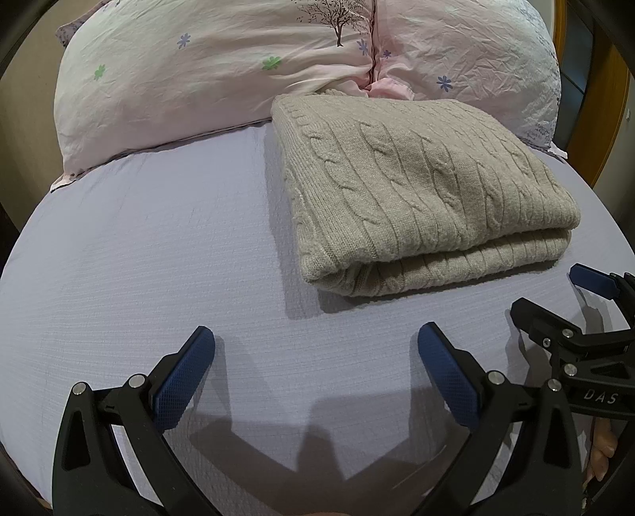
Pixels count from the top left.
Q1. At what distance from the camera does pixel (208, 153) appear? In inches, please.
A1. 9.0 in.

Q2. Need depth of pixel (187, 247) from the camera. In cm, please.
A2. 15.2 cm.

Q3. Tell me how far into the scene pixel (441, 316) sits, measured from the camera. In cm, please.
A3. 12.4 cm.

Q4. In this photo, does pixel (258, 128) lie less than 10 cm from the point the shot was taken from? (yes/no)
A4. No.

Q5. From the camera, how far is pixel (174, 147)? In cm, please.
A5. 24.7 cm.

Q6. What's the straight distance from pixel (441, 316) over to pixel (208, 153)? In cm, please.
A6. 25.9 cm.

